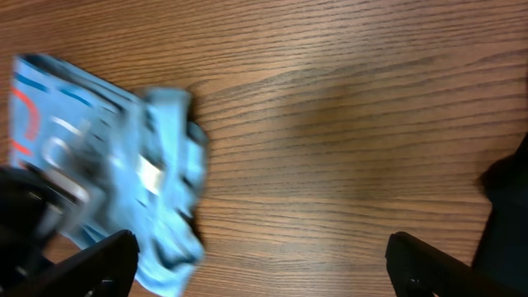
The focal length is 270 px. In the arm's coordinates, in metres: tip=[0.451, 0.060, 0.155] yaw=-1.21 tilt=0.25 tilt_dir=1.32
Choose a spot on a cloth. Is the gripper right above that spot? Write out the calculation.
Cloth: pixel (118, 139)
Where the gripper would land: (297, 136)
Offset right in the picture ≈ -0.190 m
Offset up in the picture ≈ -0.013 m
Picture right, in the arm's axes = (cos(yaw), sin(yaw)) = (cos(-1.21), sin(-1.21)) = (0.353, -0.936)
Picture up, in the arm's axes = (-sin(yaw), cos(yaw)) = (0.936, 0.353)
Move = offset right × picture right + offset up × picture up = -0.190 × (0.353, -0.936) + (-0.013) × (0.936, 0.353) = (-0.079, 0.173) m
New position = tip + move = (0.451, 0.060) + (-0.079, 0.173) = (0.372, 0.233) m
Distance to move = √((-0.079)² + 0.173²) = 0.190 m
Lined up (within 0.02 m)? 0.190 ≥ 0.02, so no
